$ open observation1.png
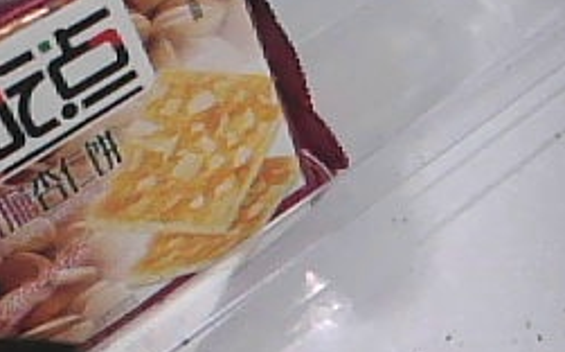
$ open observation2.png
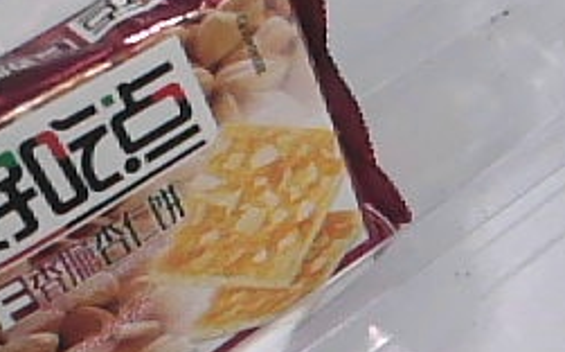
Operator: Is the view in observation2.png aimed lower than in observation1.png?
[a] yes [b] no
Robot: b
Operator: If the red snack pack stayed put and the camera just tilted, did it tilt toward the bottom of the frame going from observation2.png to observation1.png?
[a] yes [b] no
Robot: a
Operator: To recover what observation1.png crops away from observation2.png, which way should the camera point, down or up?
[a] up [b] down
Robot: a
